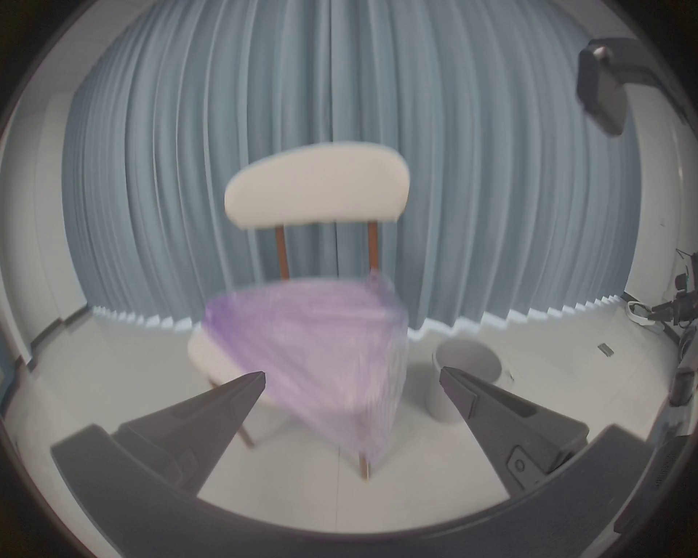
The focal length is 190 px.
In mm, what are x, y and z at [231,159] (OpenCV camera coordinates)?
(-541, -553, 687)

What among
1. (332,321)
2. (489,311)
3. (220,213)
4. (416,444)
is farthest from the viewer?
(489,311)

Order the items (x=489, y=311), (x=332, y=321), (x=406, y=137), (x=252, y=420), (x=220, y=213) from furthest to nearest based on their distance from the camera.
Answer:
(x=489, y=311), (x=220, y=213), (x=406, y=137), (x=252, y=420), (x=332, y=321)

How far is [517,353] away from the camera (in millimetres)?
704

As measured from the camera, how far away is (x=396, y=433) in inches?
19.58

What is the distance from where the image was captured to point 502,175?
618mm

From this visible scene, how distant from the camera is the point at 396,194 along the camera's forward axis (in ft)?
1.280

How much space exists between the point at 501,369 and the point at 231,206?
2.876ft

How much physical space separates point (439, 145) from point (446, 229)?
0.366 m

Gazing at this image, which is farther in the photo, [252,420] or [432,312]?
[432,312]

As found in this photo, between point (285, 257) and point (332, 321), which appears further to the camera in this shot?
point (285, 257)

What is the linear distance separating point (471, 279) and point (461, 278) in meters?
0.127

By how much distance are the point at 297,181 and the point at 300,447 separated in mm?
774

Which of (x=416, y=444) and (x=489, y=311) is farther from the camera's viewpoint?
(x=489, y=311)

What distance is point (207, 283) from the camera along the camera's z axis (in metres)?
0.888

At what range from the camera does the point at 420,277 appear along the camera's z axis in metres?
0.827

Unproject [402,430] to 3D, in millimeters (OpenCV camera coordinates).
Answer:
(177, 498, 507)

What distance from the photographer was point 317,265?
83.5 centimetres

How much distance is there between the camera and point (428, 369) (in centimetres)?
73.6

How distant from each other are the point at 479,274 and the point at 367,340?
0.829 m

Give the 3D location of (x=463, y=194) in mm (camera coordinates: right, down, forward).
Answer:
(486, -363, 684)

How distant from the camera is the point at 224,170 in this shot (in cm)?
69.4

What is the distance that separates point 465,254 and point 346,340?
2.377 feet
